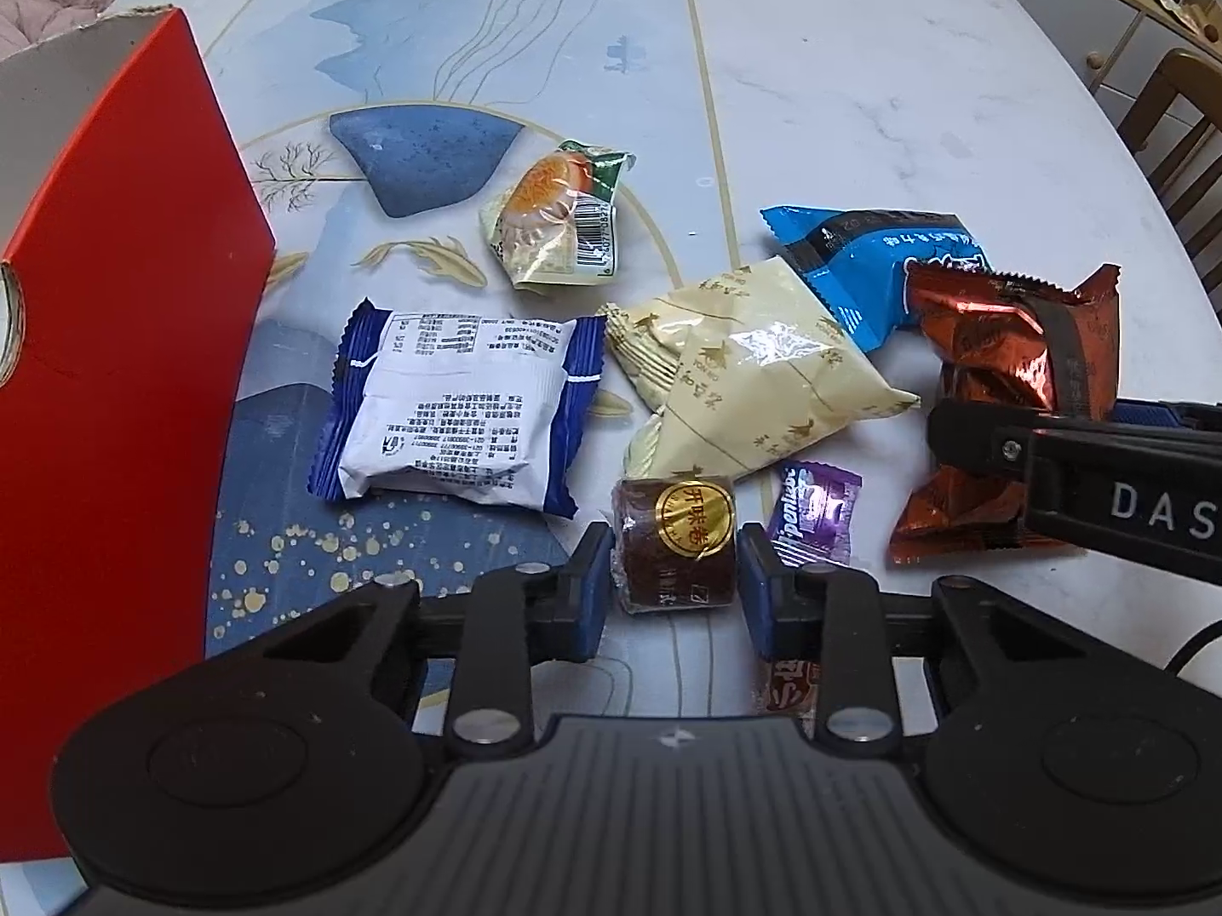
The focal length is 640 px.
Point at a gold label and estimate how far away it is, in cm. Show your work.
Position in the image: (676, 546)
Endpoints: (655, 520), (734, 520)
Apparent span = 734 − 655 = 79 px
Actual span ≈ 1.9 cm
Depth = focal length × actual span ÷ apparent span = 640 × 1.9 ÷ 79 = 15.4 cm
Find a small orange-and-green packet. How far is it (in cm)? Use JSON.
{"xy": [554, 218], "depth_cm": 18.5}
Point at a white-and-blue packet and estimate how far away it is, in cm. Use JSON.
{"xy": [460, 405], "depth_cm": 16.7}
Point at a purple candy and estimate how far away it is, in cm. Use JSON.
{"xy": [812, 513], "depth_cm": 17.7}
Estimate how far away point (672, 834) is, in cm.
4.5
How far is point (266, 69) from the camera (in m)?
0.25
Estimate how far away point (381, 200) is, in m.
0.22
